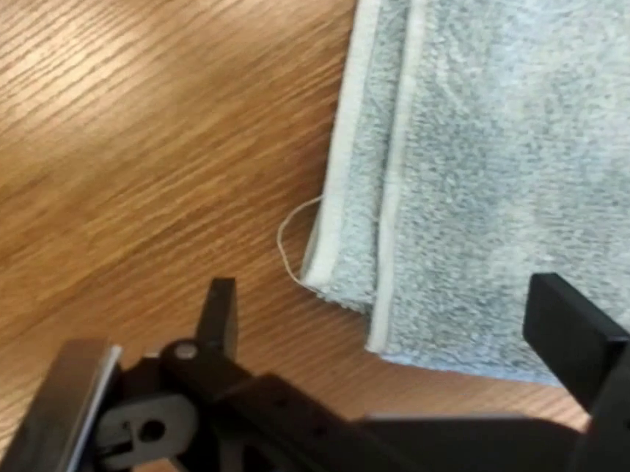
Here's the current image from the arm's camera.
Input: Compute the depth of the spot at pixel 240,240 in camera coordinates. (Unit: mm) Number only.
Output: 197
Input: What's the depth to the spot at pixel 226,46? (Unit: mm) Number only.
Output: 183
Input: What distance separates the spot at pixel 243,2 from the camera? (Unit: mm) Number only.
Output: 180
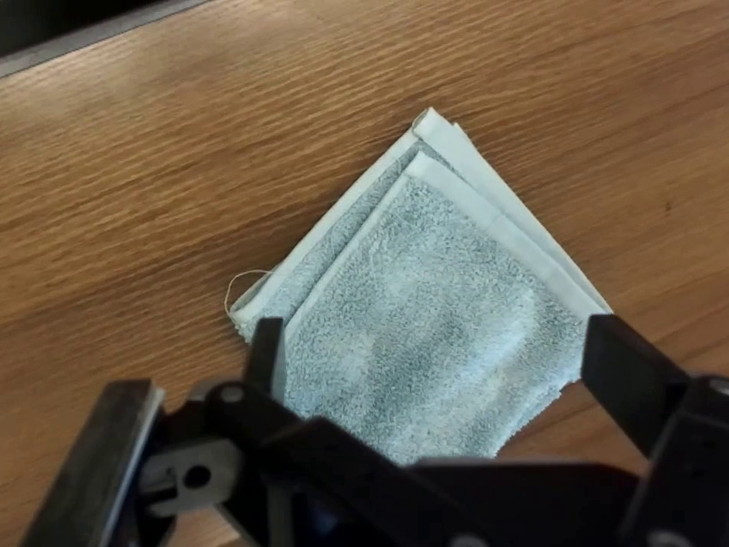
Input: Compute the depth of the spot at pixel 657,273 in camera coordinates. (Unit: mm) Number only.
Output: 358
Input: What's the depth to the towel at 428,288? (Unit: mm) Number only.
Output: 323
Input: What distance separates the spot at pixel 168,162 from the camera? (Unit: mm) Number only.
Output: 278
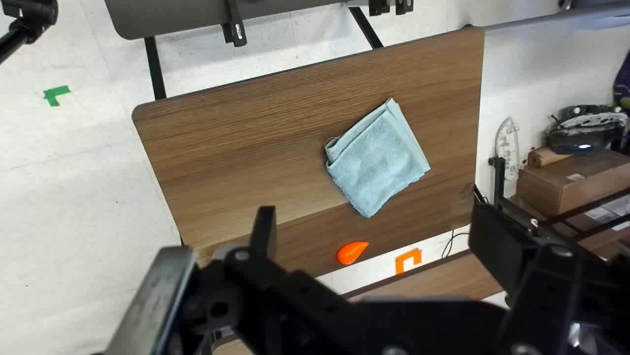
Input: Compute the depth of the table at 236,163 in camera coordinates. (Unit: mm) Number only.
Output: 639
Input: What's the depth to the towel at 378,163? (Unit: mm) Number only.
Output: 704
Input: What distance separates the spot at pixel 38,100 from the camera? (Unit: mm) Number only.
Output: 1120
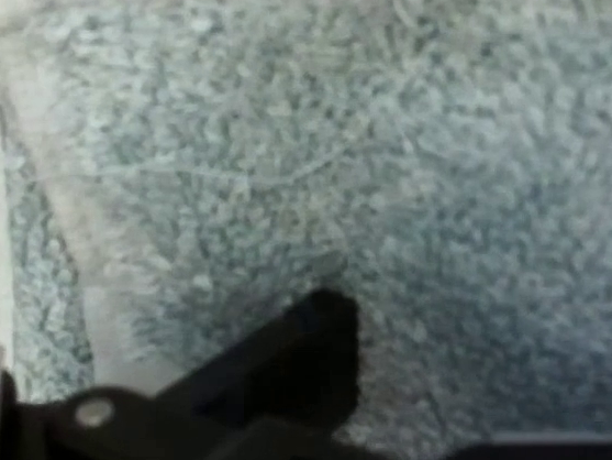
Input: Compute the depth of the spot at pixel 52,57 in camera coordinates. (Unit: mm) Number only.
Output: 129
Input: What's the depth to the spot at pixel 548,186? (Unit: mm) Number only.
Output: 128
Input: What distance separates the spot at pixel 276,365 from the camera? (Unit: mm) Number only.
Output: 121
